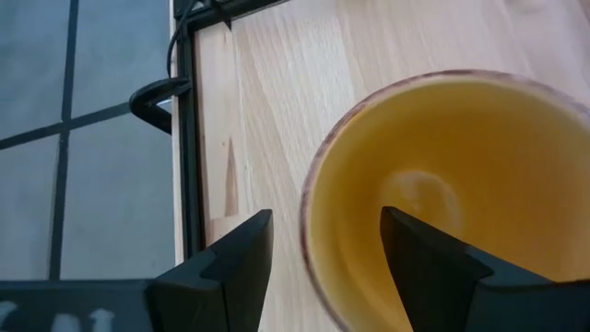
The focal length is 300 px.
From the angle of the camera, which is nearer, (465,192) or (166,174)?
(465,192)

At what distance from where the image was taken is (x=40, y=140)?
1.712 metres

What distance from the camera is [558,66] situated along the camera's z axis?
31.2 cm

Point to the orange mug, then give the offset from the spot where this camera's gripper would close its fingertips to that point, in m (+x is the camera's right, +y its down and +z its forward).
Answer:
(433, 184), offset (0.048, -0.012, 0.017)

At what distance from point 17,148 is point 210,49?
6.595 ft

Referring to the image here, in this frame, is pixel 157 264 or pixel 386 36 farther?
pixel 157 264

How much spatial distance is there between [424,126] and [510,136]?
0.026 metres

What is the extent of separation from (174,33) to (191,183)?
0.233 metres

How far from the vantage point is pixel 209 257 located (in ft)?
0.224

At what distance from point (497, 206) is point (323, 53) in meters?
0.163

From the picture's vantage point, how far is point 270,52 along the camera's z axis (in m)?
0.239

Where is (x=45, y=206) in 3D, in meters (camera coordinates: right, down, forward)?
(-1.355, 0.199, 1.587)

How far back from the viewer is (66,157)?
5.327 ft

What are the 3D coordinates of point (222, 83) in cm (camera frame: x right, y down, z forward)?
(-10.7, -12.2, 42.4)

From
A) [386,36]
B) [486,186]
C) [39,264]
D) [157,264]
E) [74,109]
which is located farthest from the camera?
[74,109]

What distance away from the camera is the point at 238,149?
39.3 centimetres

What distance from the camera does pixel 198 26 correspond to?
0.453 metres

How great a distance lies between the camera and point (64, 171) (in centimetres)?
160.5
